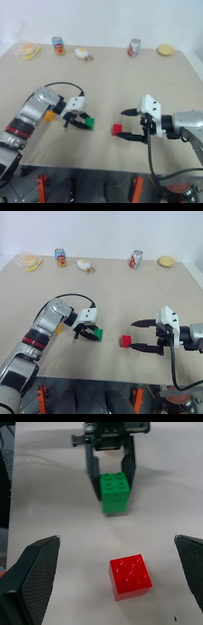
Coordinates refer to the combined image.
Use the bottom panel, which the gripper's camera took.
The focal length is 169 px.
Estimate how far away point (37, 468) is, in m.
0.28
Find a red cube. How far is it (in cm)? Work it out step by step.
Position in the image: (130, 576)
Edge pixels: (125, 557), (134, 596)
Apparent span = √((134 - 125)² + (596 - 557)²) = 40 px
True span ≈ 3.7 cm
Depth = focal length × true span / apparent span = 169 × 3.7 / 40 = 15.6 cm
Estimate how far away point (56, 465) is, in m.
0.28
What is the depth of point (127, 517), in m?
0.22
